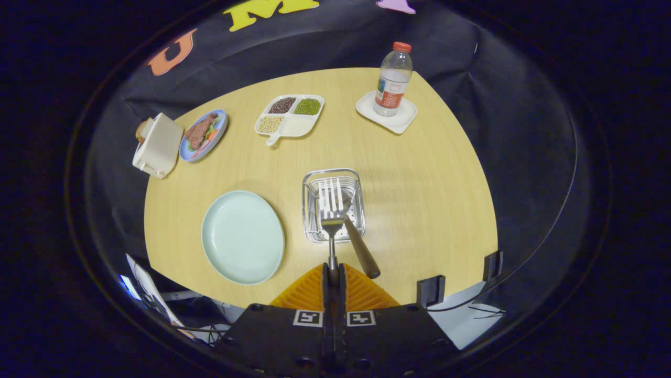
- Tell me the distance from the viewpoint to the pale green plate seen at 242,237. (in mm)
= 274
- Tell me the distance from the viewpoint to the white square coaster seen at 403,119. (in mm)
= 344
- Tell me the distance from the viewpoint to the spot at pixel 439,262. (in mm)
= 246
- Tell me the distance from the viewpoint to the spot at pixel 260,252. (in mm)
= 264
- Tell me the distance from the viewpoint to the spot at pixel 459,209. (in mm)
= 278
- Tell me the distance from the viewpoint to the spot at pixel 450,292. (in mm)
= 220
